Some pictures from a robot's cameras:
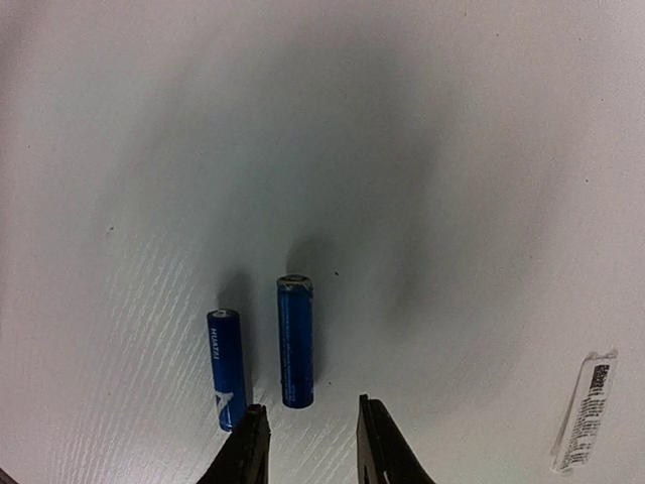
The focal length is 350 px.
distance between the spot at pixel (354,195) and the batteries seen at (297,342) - 2 in
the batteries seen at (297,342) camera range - 4 in
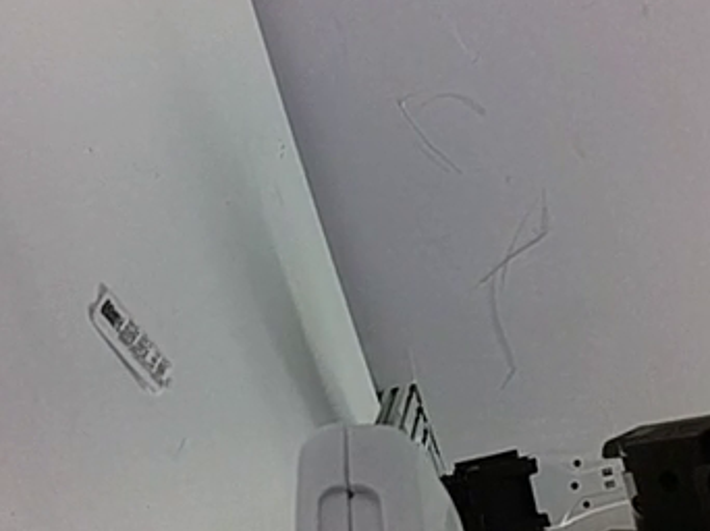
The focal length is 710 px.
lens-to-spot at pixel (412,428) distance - 31 in
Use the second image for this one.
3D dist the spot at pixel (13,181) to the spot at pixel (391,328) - 21 in
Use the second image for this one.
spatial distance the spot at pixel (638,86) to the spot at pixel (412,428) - 18 in
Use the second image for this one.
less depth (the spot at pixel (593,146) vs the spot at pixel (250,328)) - the spot at pixel (250,328)
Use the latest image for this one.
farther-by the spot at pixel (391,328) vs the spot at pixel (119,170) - 15 in
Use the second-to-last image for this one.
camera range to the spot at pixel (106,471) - 5 in
